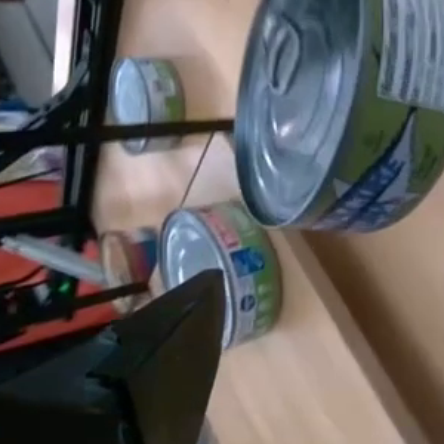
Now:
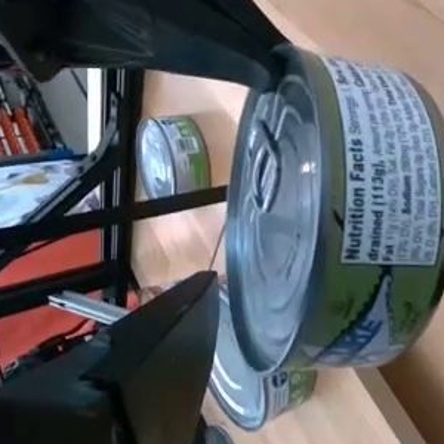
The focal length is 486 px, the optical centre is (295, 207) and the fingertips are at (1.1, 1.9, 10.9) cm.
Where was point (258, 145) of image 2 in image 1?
[274, 34]
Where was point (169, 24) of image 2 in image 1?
out of view
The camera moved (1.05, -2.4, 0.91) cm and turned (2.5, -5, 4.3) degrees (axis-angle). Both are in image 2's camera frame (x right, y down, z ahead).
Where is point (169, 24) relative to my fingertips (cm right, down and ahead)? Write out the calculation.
Same point in image 1: out of view, so can't triangulate
Estimated depth ≈ 13.0 cm
Right of the camera = (x − centre x) × depth / focal length = (169 − 295) × 13.0 / 486 = -3.4 cm
Down from the camera = (y − centre y) × depth / focal length = (24 − 207) × 13.0 / 486 = -4.9 cm
Offset = (right, down, depth) − fingertips = (-3.4, -4.9, 13.0) − (1.1, 1.9, 10.9) = (-4.5, -6.8, 2.1) cm
Between the fingers? no
